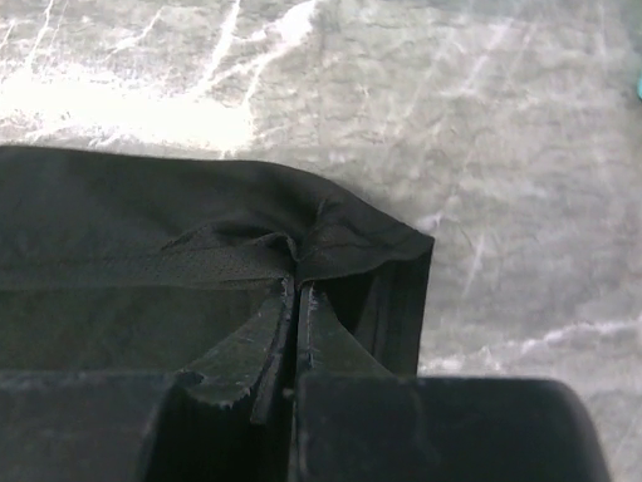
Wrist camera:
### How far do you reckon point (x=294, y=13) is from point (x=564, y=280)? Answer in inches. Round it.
7 inches

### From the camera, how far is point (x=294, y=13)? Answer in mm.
209 millimeters

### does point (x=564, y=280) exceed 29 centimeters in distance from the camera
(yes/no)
no

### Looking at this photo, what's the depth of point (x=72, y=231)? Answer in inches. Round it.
9 inches

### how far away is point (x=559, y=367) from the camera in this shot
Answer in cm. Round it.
22 centimeters

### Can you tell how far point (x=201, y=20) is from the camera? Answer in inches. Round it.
8 inches

